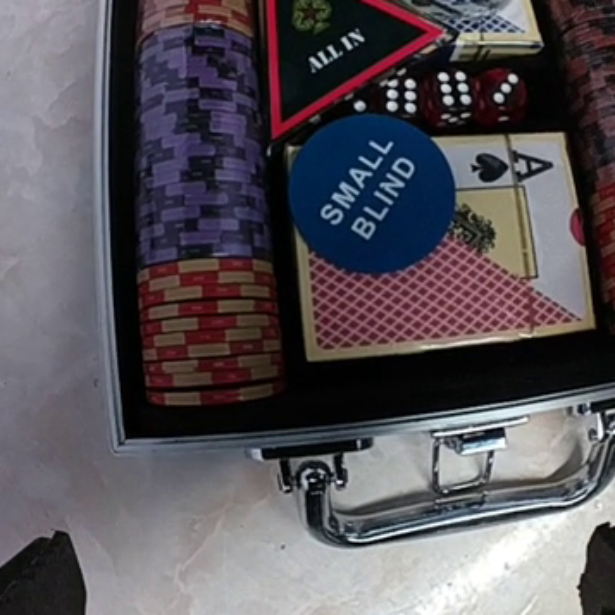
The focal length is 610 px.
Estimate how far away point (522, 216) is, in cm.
17.9
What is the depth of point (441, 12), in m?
0.185
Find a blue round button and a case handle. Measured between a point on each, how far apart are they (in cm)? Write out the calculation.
Blue round button: pixel (372, 181), depth ≈ 17.4 cm
Case handle: pixel (460, 505), depth ≈ 18.4 cm
Gap across the image ≈ 10.6 cm
Depth gap = 18.4 − 17.4 = 1.0 cm
Total distance = √(gap across the image² + depth gap²) = √(10.6² + 1.0²) = 10.6 cm
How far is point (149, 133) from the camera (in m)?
0.163
